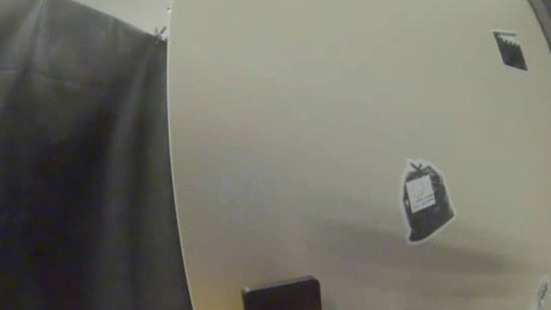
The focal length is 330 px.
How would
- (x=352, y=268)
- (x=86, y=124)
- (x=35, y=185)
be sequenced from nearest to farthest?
(x=352, y=268) → (x=35, y=185) → (x=86, y=124)

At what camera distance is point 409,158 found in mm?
154

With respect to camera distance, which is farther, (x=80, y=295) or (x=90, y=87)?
(x=90, y=87)

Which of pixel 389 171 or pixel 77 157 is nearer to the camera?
pixel 389 171

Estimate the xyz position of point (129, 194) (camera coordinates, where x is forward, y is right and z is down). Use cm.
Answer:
(89.3, -42.2, 11.5)

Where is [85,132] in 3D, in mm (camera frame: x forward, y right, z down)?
(816, -520, -93)

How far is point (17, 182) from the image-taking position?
2.017ft

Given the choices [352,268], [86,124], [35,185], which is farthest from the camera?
[86,124]

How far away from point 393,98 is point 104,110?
924 millimetres

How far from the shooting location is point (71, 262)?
68.2 centimetres

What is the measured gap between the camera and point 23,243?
0.590m

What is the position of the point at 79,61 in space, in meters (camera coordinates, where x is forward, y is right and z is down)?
(0.826, -0.570, -0.342)

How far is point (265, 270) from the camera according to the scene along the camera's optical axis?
0.132 m

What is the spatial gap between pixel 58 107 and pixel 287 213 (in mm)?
871

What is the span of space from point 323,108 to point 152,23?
4.309 ft

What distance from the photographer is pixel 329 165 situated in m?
0.146

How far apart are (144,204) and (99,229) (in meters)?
0.174

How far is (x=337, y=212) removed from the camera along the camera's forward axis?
14.3cm

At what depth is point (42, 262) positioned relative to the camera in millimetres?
614

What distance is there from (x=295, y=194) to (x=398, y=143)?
0.192 ft

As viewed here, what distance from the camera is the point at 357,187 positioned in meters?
0.147

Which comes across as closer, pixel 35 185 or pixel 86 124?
pixel 35 185

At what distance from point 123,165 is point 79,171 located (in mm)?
146
